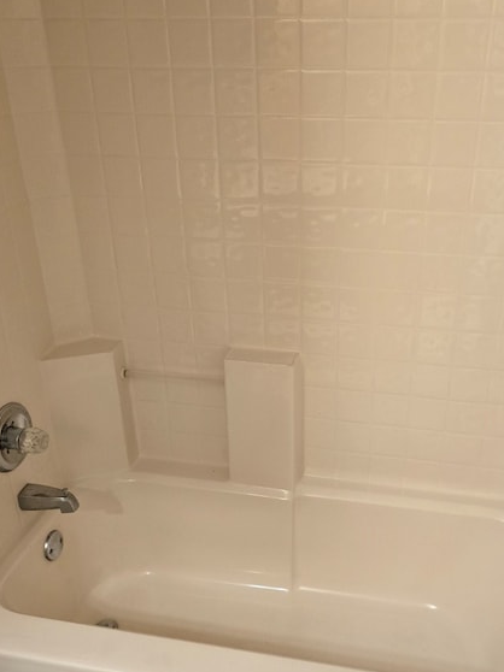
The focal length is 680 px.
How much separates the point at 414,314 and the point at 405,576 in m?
0.74

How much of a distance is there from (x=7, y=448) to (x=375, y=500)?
0.91 m

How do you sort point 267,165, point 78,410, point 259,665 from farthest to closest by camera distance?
point 78,410
point 267,165
point 259,665

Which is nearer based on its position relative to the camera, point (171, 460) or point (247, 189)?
point (247, 189)

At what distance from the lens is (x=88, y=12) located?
1.48 m

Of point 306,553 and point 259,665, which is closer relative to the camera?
point 259,665

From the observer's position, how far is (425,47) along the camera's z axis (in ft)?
4.39

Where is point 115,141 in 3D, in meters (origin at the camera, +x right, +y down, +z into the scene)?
(-0.31, -0.45, 1.59)

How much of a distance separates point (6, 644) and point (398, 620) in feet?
3.18

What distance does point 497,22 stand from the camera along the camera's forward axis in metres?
1.28

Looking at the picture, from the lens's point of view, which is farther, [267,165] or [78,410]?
[78,410]

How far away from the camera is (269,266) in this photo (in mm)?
1630

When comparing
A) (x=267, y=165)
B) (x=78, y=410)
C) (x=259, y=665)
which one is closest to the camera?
(x=259, y=665)

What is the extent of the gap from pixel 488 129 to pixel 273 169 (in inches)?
18.5

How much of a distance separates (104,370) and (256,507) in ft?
1.80

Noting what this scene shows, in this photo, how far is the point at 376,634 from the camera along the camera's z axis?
1.73 m

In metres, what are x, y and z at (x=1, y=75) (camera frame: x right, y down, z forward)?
(-0.54, -0.57, 1.53)

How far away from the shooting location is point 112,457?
6.15 ft

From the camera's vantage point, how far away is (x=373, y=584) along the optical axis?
1.82 m

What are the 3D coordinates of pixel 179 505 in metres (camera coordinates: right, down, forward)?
(-0.20, 0.47, 1.89)

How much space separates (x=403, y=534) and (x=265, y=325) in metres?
0.66

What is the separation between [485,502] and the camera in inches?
66.4

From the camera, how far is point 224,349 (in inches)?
69.5
